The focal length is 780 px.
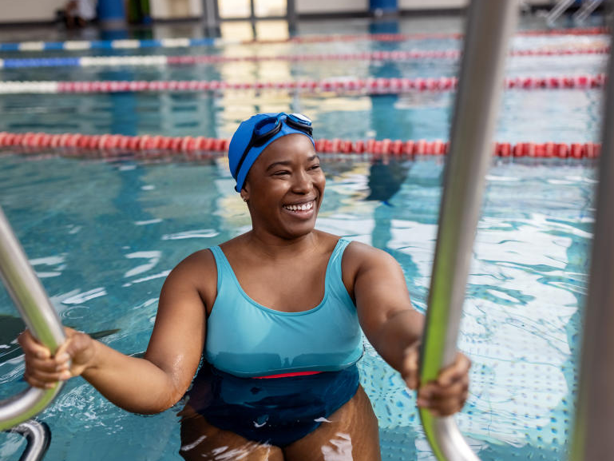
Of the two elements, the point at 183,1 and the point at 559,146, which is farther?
the point at 183,1

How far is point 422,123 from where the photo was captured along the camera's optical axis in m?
7.21

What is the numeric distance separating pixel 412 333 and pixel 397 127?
5.59m

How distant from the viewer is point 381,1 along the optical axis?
19.8 m

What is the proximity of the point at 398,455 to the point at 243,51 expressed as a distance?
12444mm

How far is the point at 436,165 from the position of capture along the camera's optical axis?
5.81 m

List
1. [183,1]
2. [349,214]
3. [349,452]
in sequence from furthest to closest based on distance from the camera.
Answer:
[183,1] > [349,214] > [349,452]

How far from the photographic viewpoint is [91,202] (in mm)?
5134

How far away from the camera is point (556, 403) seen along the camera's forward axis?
9.12 feet

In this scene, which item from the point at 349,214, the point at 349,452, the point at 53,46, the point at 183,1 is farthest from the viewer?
the point at 183,1

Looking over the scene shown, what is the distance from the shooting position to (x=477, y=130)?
2.32 feet

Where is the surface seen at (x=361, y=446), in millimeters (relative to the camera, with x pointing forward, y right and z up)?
(2079, 144, -574)

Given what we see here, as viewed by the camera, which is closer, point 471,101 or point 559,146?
point 471,101

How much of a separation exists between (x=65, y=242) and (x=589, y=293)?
162 inches

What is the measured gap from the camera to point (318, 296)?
223 cm

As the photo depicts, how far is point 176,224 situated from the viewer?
183 inches

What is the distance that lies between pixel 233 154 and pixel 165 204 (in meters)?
2.92

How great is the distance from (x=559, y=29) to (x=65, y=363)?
1426 cm

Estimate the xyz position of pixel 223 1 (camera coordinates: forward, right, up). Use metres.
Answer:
(23.05, -2.50, 6.82)

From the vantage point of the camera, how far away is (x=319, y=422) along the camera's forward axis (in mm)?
2155

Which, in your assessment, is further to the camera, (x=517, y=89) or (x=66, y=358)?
(x=517, y=89)

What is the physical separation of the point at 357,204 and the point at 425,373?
4.09m

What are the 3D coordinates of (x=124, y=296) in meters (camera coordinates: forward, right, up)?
(3.67, -0.87, -0.31)
